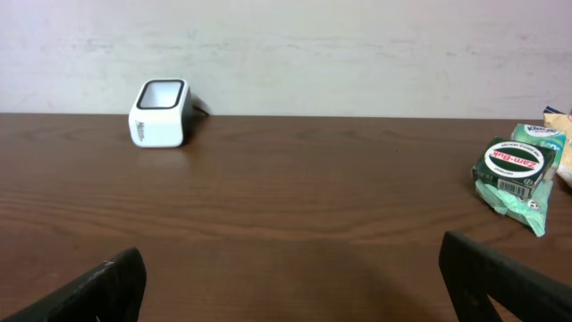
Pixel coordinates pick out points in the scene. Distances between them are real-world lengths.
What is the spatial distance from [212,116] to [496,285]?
1.962ft

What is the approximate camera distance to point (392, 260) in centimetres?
29.8

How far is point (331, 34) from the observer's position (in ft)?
1.756

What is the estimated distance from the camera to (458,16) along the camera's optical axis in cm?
51.5

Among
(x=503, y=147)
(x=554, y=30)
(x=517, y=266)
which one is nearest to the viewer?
(x=517, y=266)

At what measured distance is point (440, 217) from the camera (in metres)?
0.352

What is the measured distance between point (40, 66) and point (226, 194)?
1.706 ft

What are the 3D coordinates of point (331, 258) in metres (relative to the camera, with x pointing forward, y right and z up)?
(0.302, 0.050, -0.102)

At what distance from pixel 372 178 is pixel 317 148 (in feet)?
0.370

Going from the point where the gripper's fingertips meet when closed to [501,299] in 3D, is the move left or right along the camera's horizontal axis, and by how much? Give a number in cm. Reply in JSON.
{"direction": "right", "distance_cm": 5.1}

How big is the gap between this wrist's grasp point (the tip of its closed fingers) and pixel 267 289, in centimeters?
19.6

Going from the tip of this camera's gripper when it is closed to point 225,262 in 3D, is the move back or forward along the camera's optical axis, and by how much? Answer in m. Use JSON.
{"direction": "forward", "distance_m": 0.202}

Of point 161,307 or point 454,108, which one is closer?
point 161,307

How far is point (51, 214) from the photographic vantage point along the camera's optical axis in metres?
0.357

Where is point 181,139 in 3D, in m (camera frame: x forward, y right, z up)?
(0.489, -0.171, 0.033)

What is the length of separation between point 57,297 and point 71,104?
711mm

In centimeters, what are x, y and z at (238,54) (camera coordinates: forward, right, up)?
(56.0, -8.7, 20.4)

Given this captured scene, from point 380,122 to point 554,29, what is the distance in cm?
33.9

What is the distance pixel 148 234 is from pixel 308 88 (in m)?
0.402

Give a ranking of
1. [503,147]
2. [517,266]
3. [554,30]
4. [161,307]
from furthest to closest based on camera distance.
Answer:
[554,30]
[503,147]
[161,307]
[517,266]

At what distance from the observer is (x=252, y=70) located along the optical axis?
1.883 feet

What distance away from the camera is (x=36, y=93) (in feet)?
2.025

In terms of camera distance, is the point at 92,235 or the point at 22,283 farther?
the point at 92,235

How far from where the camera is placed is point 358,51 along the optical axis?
0.549m

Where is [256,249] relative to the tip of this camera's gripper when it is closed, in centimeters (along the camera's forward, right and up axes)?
(21.7, -2.8, -6.1)

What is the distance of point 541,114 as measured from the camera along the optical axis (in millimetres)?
596
